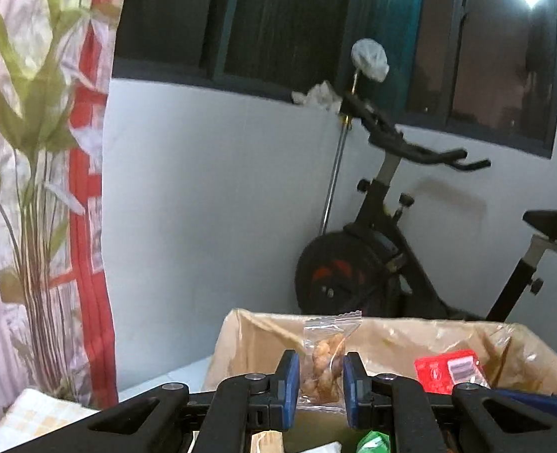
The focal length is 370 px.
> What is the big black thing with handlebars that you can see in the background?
An exercise bike.
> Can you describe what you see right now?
My black gripper is at an open cardboard box with a clear packet of brown contents between its fingers and other packets nearby, while an exercise bike and a tall leafy plant stand in the background.
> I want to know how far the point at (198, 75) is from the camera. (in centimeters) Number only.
120.0
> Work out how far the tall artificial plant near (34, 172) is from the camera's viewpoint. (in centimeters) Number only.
45.9
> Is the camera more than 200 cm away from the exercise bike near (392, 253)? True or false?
false
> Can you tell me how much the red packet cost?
No, I can't tell what the red packet cost just by looking at it.
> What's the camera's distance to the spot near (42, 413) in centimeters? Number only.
38.6
